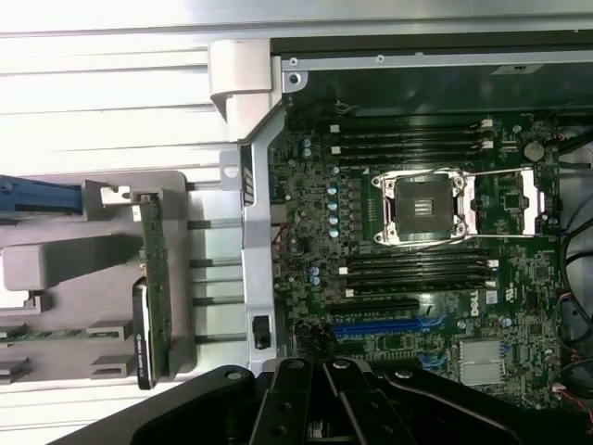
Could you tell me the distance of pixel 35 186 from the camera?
0.271 meters

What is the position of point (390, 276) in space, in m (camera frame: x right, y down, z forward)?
(0.094, 0.049, 0.361)

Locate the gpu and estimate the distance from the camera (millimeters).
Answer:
(155, 279), 308 millimeters

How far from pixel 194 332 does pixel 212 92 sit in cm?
25.7

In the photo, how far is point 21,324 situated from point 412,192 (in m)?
0.413

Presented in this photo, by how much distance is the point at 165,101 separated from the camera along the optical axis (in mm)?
370

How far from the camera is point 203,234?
37.6 cm

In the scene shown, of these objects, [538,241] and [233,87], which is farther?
[538,241]

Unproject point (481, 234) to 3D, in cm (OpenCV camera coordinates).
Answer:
(18.6, 0.7, 36.4)

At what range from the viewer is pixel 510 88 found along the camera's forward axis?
11.34 inches

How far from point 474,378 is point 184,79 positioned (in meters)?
0.423

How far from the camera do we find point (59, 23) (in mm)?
366

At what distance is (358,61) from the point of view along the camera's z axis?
0.209 meters

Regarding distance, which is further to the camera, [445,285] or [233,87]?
[445,285]

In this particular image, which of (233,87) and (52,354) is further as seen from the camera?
(52,354)

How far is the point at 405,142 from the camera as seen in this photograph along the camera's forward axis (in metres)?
0.357

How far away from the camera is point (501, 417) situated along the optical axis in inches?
3.19

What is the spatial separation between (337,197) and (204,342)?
20.4 centimetres
